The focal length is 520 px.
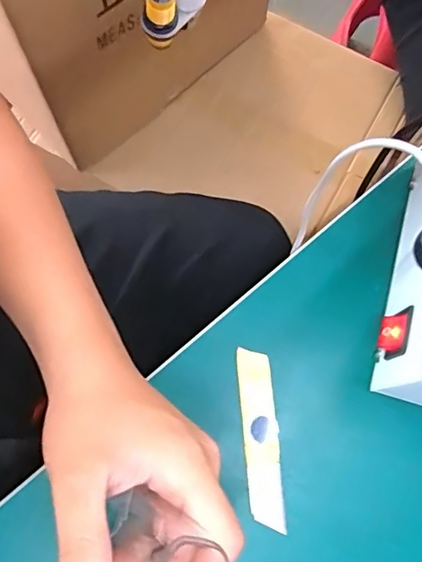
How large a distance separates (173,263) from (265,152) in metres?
0.277

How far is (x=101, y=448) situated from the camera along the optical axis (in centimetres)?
22.9

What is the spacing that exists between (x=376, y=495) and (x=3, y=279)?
11.58 inches

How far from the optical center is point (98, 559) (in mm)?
210

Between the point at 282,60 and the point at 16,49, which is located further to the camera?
the point at 282,60

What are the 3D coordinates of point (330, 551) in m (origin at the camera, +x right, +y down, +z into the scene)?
(0.086, 0.194, 0.383)

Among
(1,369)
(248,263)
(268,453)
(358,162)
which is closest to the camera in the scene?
(268,453)

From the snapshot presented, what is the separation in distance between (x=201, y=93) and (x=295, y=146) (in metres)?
0.155

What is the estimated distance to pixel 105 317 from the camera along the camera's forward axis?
0.981 feet

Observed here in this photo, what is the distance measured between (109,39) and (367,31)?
2.765 feet

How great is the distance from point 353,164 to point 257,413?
1.558 feet

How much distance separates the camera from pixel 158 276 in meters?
0.515

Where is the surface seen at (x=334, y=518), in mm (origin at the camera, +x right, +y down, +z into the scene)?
(89, 172, 387)

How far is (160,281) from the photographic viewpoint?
512mm

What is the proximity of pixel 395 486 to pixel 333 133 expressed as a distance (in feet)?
1.550

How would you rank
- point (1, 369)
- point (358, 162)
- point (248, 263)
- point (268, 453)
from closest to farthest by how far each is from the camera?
point (268, 453) → point (1, 369) → point (248, 263) → point (358, 162)

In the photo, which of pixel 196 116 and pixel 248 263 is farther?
pixel 196 116

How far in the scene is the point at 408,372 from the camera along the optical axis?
0.993 ft

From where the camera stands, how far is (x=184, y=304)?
503 mm

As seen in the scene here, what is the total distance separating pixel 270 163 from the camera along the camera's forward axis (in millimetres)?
713

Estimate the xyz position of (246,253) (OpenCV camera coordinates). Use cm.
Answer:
(3.5, -2.9, 52.0)

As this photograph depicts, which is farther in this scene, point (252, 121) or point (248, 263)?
point (252, 121)

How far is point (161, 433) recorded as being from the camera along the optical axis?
0.235 m
